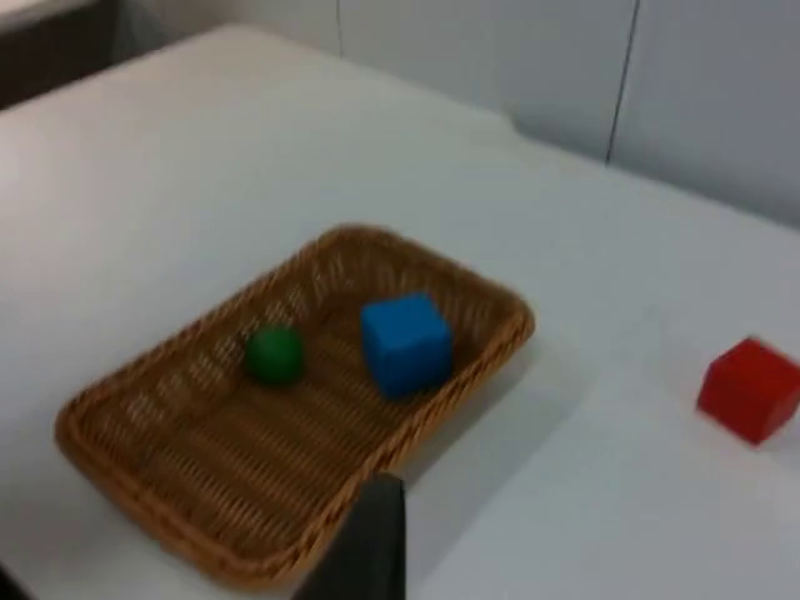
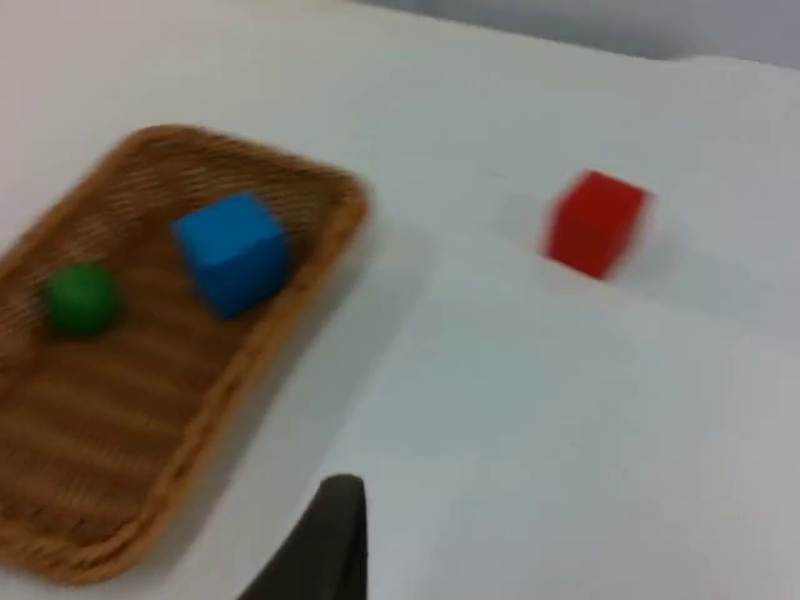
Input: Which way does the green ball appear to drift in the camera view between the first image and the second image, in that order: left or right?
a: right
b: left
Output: b
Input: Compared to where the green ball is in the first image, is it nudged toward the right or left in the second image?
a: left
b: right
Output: a
